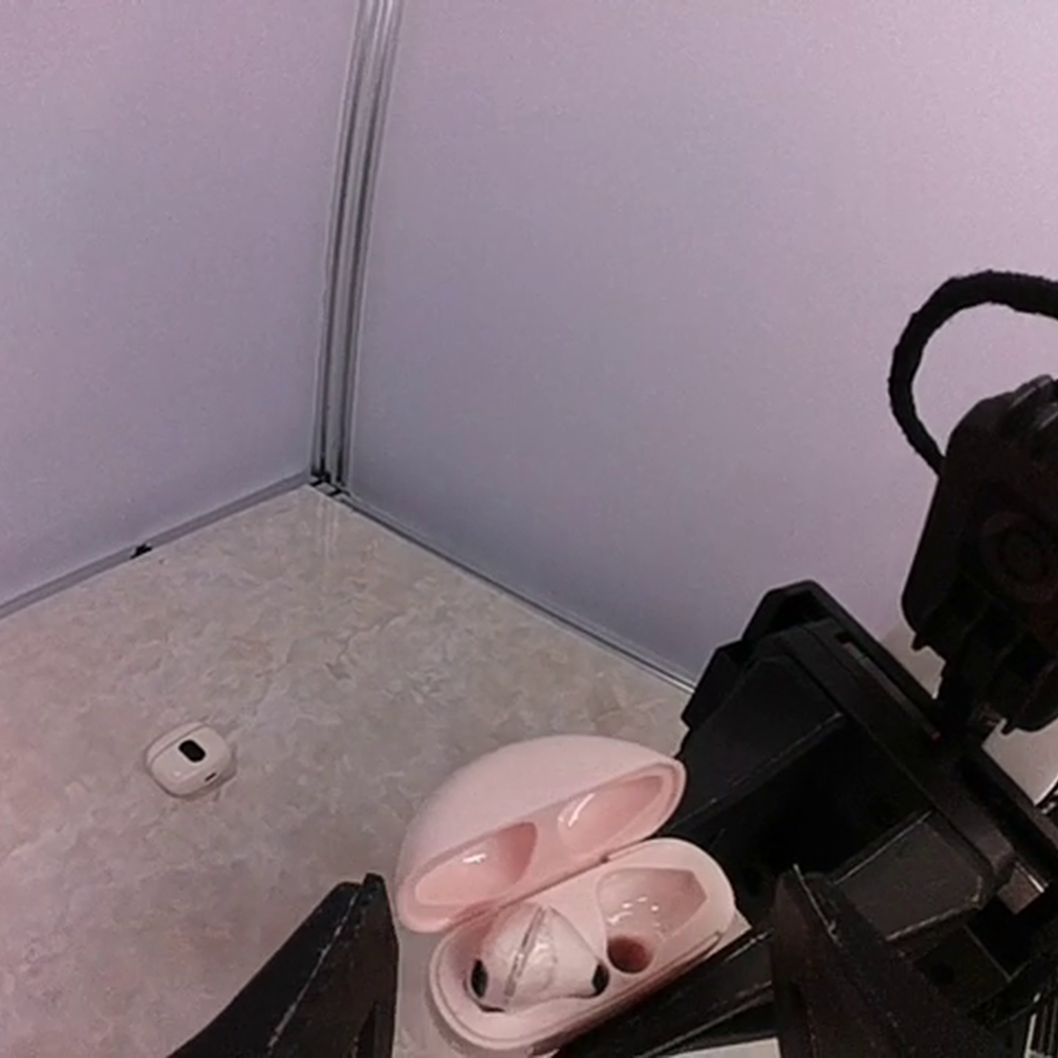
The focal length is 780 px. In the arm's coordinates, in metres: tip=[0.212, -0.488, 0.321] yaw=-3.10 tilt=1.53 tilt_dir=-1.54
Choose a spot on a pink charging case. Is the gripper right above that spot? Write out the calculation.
Pink charging case: at (547, 821)
Going straight down, the gripper lands at: (575, 930)
Offset right in the image ≈ -0.005 m
Offset up in the image ≈ 0.013 m
Image right, in the arm's axes = (cos(yaw), sin(yaw)) = (cos(-3.10), sin(-3.10)) = (-0.999, -0.042)
Image up, in the arm's axes = (-sin(yaw), cos(yaw)) = (0.042, -0.999)
Move = offset right × image right + offset up × image up = -0.005 × (-0.999, -0.042) + 0.013 × (0.042, -0.999) = (0.006, -0.013) m
Target = tip + move = (0.212, -0.488) + (0.006, -0.013) = (0.218, -0.501) m
Distance to move = √(0.006² + (-0.013)²) = 0.014 m
Lined up (within 0.02 m)? 0.014 < 0.02, so yes
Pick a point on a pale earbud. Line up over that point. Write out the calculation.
Pale earbud: at (532, 959)
Going straight down, the gripper lands at: (575, 930)
Offset right in the image ≈ -0.006 m
Offset up in the image ≈ -0.006 m
Image right, in the arm's axes = (cos(yaw), sin(yaw)) = (cos(-3.10), sin(-3.10)) = (-0.999, -0.042)
Image up, in the arm's axes = (-sin(yaw), cos(yaw)) = (0.042, -0.999)
Move = offset right × image right + offset up × image up = -0.006 × (-0.999, -0.042) + (-0.006) × (0.042, -0.999) = (0.006, 0.006) m
Target = tip + move = (0.212, -0.488) + (0.006, 0.006) = (0.218, -0.482) m
Distance to move = √(0.006² + 0.006²) = 0.008 m
Lined up to begin with (within 0.02 m)? 0.008 < 0.02, so yes
